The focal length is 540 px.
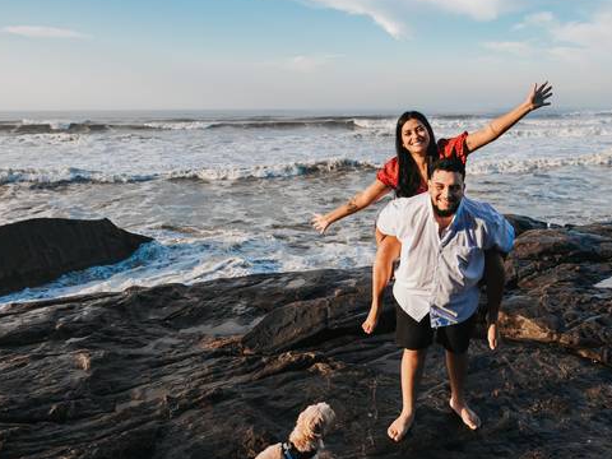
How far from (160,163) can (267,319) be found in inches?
834

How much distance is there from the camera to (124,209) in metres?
16.5

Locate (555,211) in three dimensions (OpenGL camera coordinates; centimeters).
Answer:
(701, 52, -1424)

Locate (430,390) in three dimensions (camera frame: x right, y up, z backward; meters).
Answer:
(0.97, -1.24, -4.02)

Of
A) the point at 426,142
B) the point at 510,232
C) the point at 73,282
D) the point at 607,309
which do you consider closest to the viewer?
the point at 510,232

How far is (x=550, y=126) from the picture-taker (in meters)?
45.4

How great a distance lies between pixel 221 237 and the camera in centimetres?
1211

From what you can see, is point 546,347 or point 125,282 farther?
point 125,282

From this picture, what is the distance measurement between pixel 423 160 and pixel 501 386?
1.85 m

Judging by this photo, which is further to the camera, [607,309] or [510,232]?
[607,309]

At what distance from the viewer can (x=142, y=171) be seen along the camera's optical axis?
23.6 m

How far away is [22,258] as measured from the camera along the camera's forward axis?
30.2ft

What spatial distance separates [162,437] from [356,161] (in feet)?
72.7

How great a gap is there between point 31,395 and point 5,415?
0.88 feet

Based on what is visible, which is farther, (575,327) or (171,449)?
(575,327)

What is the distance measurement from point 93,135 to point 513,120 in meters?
40.5

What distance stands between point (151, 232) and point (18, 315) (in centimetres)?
648

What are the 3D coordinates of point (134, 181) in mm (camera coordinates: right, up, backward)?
(-6199, 1751, -21748)

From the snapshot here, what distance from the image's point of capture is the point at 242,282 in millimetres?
7336

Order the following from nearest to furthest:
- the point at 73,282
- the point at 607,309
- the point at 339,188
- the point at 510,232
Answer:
the point at 510,232, the point at 607,309, the point at 73,282, the point at 339,188

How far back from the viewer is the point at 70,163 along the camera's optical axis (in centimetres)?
2583

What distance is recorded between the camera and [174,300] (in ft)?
22.6

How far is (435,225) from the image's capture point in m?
3.06
